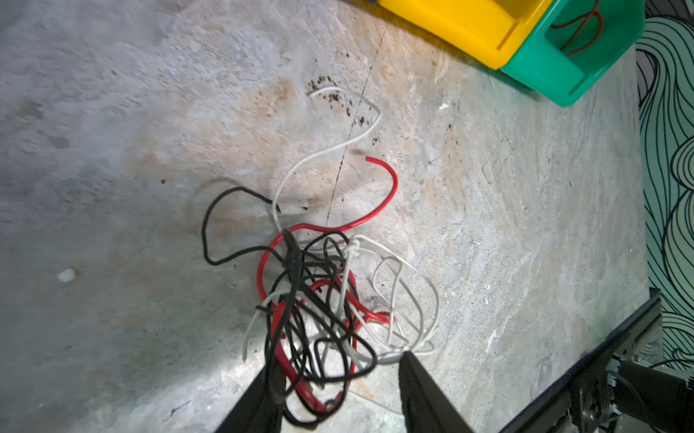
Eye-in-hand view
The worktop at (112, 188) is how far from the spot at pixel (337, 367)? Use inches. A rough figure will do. 6 inches
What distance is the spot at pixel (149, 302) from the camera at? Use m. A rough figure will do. 0.11 meters
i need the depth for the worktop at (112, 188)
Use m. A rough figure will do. 0.11 meters
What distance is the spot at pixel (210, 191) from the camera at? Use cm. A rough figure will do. 12 centimeters
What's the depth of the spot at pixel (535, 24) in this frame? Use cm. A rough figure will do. 17 centimeters
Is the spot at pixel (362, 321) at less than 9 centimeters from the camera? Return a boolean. false
